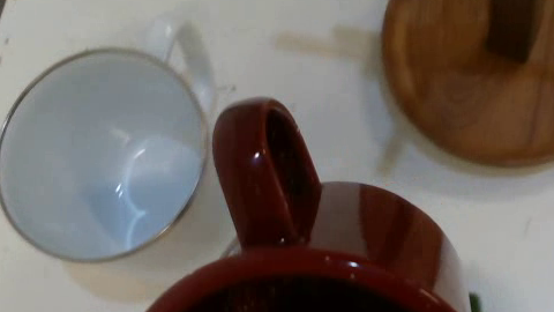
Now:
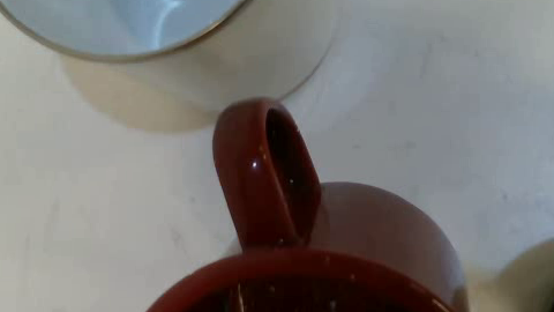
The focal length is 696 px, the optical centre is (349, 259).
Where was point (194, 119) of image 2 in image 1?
[156, 295]
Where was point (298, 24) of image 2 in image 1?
[219, 230]
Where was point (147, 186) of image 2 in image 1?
out of view
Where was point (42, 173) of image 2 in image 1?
out of view
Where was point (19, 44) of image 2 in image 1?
[30, 249]
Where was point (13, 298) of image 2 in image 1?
out of view
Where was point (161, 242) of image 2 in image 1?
out of view
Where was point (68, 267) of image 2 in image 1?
out of view
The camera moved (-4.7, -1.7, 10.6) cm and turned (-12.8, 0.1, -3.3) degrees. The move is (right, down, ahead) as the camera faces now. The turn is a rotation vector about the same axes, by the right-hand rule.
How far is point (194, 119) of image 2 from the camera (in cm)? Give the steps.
Same point in image 1: (156, 295)
Lens distortion: small
With the camera's turn undone = (156, 295) rotated by (12.8, -0.1, 3.3) degrees = (154, 127)
Disparity in x = 154 - 194 = -40 px
Pixels from centre = 154 - 349 = -195 px
Depth = (focal length · move right - pixels from centre · move ahead) / disparity = (696 · (-4.7) - (-195) · 10.6) / (-40) = (-3271.2 - (-2067)) / (-40) = -1204.2 / (-40) = 30.1 cm
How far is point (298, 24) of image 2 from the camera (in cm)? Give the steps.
Same point in image 1: (219, 230)
Lens distortion: small
With the camera's turn undone = (219, 230) rotated by (12.8, -0.1, 3.3) degrees = (220, 62)
Disparity in x = 220 - 298 = -78 px
Pixels from centre = 220 - 349 = -129 px
Depth = (focal length · move right - pixels from centre · move ahead) / disparity = (696 · (-4.7) - (-129) · 10.6) / (-78) = (-3271.2 - (-1367.4)) / (-78) = -1903.8 / (-78) = 24.4 cm
